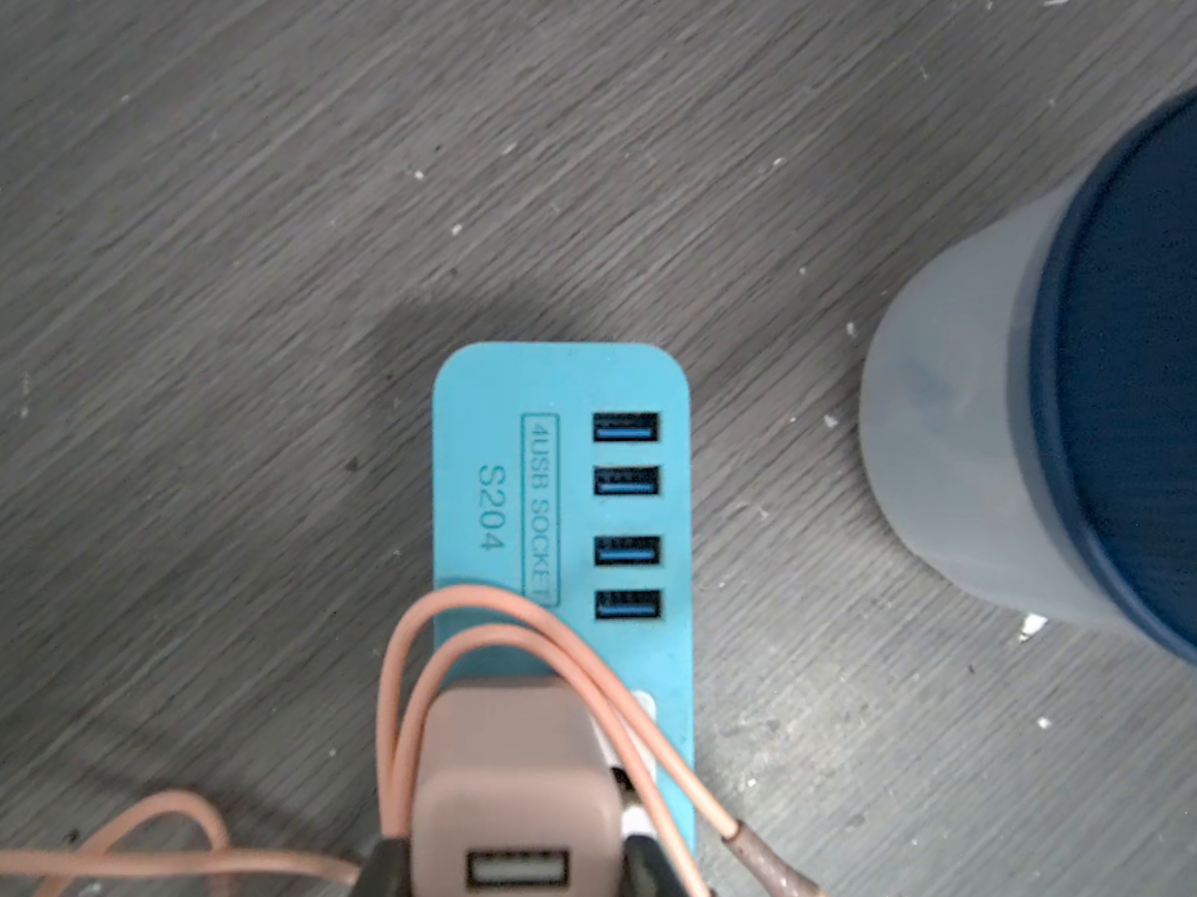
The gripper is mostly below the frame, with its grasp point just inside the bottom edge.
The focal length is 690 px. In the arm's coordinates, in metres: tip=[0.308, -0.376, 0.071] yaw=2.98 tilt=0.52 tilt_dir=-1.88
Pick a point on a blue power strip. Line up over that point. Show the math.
Blue power strip: at (557, 422)
Where the gripper would land: (504, 879)
Offset right in the picture ≈ 0.011 m
Offset up in the picture ≈ 0.063 m
Picture right, in the arm's axes = (cos(yaw), sin(yaw)) = (cos(2.98), sin(2.98)) = (-0.987, 0.161)
Picture up, in the arm's axes = (-sin(yaw), cos(yaw)) = (-0.161, -0.987)
Move = offset right * picture right + offset up * picture up = 0.011 * (-0.987, 0.161) + 0.063 * (-0.161, -0.987) = (-0.021, -0.060) m
New position = tip + move = (0.308, -0.376) + (-0.021, -0.060) = (0.287, -0.436) m
Distance to move = sqrt((-0.021)^2 + (-0.060)^2) = 0.064 m
Lined up before moving (within 0.02 m)? 0.064 >= 0.02, so no
